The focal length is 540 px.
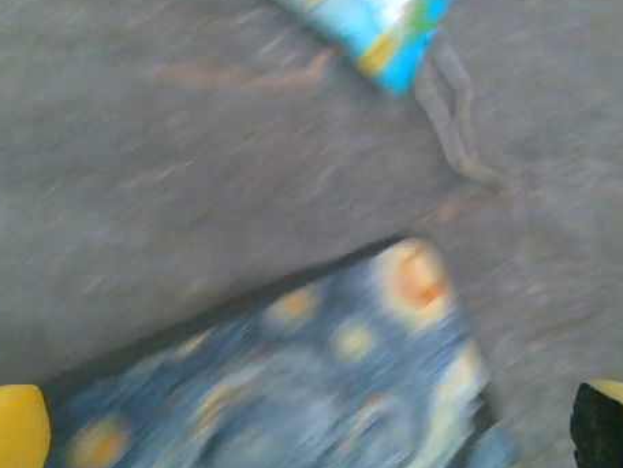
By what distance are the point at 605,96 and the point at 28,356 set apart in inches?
17.31

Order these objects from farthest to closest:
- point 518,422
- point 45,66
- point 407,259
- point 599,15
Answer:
1. point 599,15
2. point 518,422
3. point 45,66
4. point 407,259

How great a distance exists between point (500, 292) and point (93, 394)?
0.253 meters

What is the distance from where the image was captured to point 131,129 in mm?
236

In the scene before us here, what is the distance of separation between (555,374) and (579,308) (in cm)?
5.2

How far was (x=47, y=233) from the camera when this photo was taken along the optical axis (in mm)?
211

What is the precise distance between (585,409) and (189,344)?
10.4cm

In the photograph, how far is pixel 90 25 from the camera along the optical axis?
0.773 ft

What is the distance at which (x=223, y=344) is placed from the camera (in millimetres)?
161

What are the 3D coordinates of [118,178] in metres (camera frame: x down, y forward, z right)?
(-0.024, 0.229, -0.084)

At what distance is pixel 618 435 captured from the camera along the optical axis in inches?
3.21

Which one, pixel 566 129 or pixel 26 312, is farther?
pixel 566 129

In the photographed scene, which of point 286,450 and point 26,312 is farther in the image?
point 26,312

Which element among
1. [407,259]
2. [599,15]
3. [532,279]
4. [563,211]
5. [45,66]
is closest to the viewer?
[407,259]

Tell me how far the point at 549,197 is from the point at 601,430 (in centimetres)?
31.0

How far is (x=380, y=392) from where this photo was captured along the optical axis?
184mm

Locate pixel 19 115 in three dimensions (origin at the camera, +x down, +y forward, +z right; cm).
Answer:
(-4.8, 21.4, -11.9)

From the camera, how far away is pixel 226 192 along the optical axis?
0.253m

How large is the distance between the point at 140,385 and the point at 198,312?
0.088 meters

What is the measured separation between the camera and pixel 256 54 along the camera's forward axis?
0.275 meters

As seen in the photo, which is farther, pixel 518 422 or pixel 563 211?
pixel 563 211

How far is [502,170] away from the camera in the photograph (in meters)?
0.350

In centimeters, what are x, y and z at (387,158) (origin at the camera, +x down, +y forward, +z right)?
(-4.3, 30.4, 4.3)
